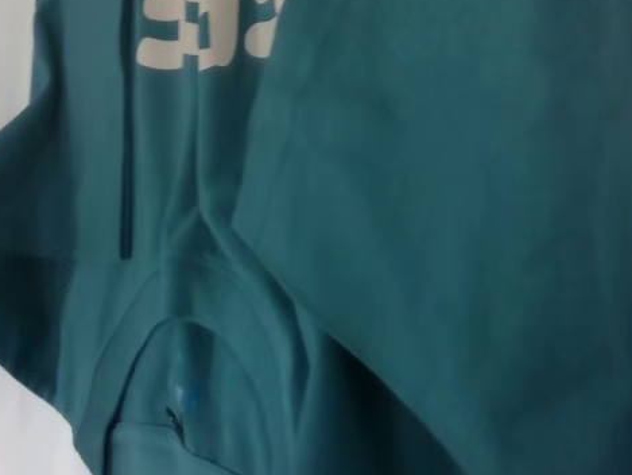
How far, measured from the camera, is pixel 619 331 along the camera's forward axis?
19.9cm

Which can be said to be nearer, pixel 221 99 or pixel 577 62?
pixel 577 62

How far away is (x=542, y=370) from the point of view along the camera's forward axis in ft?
0.676

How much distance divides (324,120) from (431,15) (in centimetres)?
4.9

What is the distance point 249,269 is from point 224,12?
10.1 centimetres

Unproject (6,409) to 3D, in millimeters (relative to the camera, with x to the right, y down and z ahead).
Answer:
(-205, 114, 547)

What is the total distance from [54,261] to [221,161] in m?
0.195

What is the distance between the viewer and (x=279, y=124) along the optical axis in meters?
0.285

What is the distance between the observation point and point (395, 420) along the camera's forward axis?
250 millimetres

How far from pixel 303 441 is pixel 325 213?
0.241 feet

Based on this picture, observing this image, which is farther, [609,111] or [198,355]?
[198,355]

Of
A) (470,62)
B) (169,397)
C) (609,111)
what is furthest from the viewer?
(169,397)

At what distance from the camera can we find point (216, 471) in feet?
1.100

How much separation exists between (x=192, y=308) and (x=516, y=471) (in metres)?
0.179

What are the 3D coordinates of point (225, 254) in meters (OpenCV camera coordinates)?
(-0.037, 0.007, 0.331)

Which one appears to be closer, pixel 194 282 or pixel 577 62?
pixel 577 62

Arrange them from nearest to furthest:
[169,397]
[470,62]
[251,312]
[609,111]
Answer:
[609,111] < [470,62] < [251,312] < [169,397]

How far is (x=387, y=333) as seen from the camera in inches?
9.55

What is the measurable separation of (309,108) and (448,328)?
0.092m

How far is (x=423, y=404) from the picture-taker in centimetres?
22.9

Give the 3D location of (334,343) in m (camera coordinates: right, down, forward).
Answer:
(0.006, 0.034, 0.262)

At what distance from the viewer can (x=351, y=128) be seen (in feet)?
0.862

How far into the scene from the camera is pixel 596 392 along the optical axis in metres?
0.199
